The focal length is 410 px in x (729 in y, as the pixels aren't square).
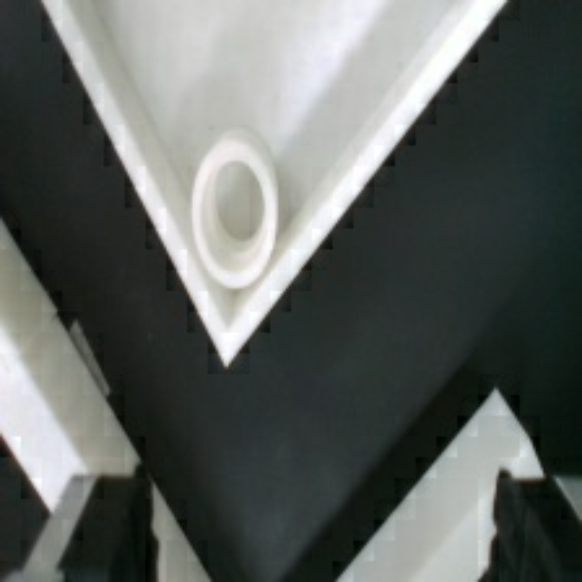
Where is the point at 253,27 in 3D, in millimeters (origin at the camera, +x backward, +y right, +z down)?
(-172, -17, -61)

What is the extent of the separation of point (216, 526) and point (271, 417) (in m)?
0.044

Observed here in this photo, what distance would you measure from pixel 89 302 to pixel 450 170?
0.549 feet

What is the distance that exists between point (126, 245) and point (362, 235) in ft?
0.351

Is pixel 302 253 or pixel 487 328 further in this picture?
pixel 487 328

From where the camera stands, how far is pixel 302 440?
20.4 centimetres

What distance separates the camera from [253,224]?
7.27 inches

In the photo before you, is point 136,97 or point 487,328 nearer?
point 136,97

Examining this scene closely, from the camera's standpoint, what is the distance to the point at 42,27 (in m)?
0.169

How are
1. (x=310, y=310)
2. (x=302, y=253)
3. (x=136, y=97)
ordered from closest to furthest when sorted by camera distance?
(x=302, y=253) < (x=136, y=97) < (x=310, y=310)

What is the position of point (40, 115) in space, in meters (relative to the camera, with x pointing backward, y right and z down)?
(-0.174, -0.108, -0.041)

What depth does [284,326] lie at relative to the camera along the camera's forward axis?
194mm

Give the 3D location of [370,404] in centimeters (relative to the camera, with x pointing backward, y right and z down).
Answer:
(-20.3, 3.7, 3.3)

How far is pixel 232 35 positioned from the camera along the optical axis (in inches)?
6.76

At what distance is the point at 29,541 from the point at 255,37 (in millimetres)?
179

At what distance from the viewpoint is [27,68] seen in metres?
0.171

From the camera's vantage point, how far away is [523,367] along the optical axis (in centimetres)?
20.4

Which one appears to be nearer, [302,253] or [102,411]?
[302,253]

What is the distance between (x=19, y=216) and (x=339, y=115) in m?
0.142

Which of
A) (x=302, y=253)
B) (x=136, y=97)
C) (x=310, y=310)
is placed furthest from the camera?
(x=310, y=310)

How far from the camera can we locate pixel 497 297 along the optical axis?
197 mm

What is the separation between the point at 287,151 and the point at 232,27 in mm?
37

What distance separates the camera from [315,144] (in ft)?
0.593
